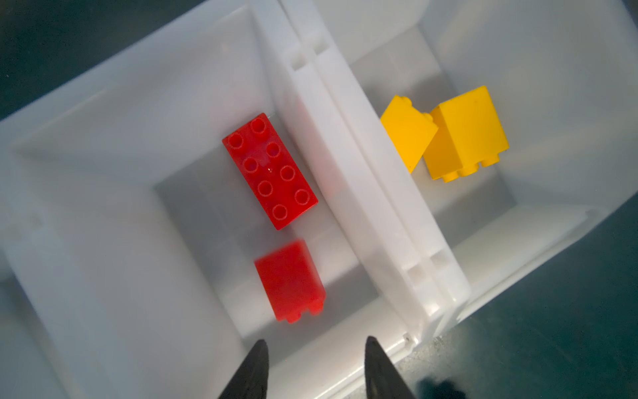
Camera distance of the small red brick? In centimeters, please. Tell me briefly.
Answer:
Roughly 13.9 cm.
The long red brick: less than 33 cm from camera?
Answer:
yes
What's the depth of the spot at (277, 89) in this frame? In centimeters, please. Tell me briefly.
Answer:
Around 11.4 cm.
